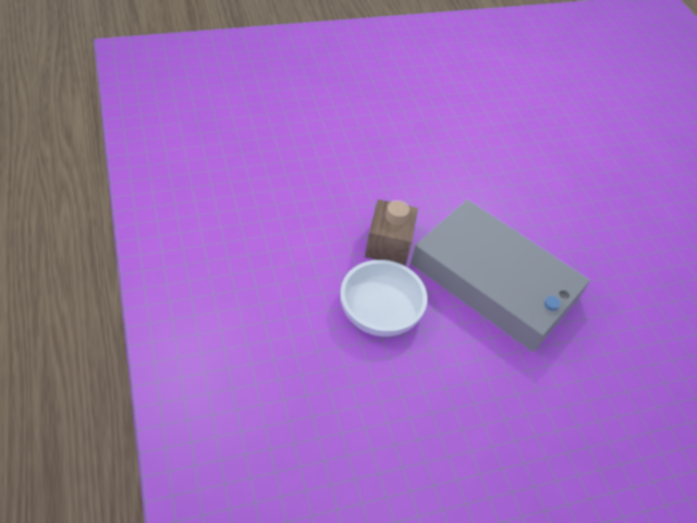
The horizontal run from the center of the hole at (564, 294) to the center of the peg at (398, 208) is 23.4cm.
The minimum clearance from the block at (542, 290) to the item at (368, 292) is 2.7cm.
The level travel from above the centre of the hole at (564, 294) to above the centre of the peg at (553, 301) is 2.7cm.
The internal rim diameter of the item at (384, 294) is 9.9cm.
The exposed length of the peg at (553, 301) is 0.7cm.
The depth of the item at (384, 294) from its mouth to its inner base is 2.0cm.
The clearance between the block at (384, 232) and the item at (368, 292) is 1.8cm.
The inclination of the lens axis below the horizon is 51°.
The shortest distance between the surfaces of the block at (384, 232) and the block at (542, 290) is 0.5cm.
